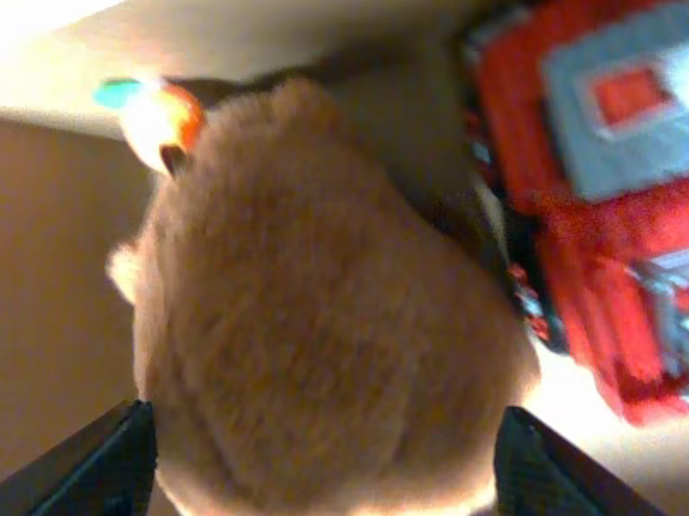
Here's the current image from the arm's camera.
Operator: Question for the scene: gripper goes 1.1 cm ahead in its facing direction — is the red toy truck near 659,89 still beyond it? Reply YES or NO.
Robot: YES.
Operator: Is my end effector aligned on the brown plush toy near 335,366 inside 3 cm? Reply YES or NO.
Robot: YES.
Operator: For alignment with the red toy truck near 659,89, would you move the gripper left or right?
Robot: right
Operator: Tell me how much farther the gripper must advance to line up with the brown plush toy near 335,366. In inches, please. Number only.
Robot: 0.3
